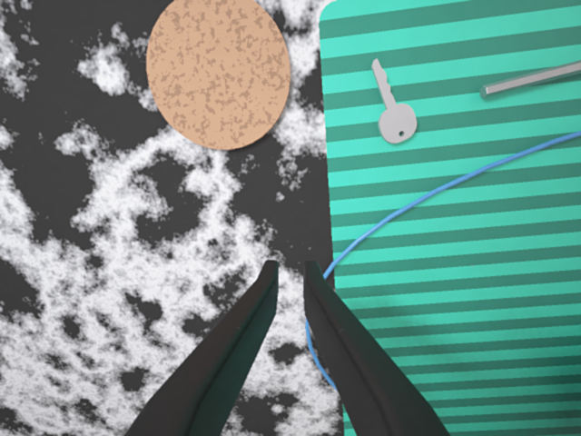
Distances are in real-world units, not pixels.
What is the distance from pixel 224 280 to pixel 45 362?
0.217 metres

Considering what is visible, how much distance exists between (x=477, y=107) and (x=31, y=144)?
1.135ft

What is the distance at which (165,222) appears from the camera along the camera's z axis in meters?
0.205

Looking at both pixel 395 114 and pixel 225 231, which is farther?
pixel 225 231

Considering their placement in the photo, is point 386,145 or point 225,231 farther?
point 225,231

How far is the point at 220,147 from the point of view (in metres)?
0.184

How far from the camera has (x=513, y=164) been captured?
0.608 feet

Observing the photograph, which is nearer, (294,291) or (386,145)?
(386,145)

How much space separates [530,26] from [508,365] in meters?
0.288

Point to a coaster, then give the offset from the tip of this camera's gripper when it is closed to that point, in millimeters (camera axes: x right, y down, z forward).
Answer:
(218,71), offset (-52, -138, 37)

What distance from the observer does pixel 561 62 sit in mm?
167

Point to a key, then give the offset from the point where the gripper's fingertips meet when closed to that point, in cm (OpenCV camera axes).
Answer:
(393, 112), offset (7.5, -11.1, 4.1)

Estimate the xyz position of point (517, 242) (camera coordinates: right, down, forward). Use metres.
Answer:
(0.192, 0.021, 0.201)

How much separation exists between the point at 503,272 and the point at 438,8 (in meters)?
0.214

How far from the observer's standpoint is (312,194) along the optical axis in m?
0.196

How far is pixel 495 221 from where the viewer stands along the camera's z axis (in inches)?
7.76

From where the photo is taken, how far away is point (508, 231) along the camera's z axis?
19.9 cm

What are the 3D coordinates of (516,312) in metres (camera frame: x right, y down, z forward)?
(0.207, 0.086, 0.218)

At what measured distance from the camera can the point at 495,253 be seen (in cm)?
20.4
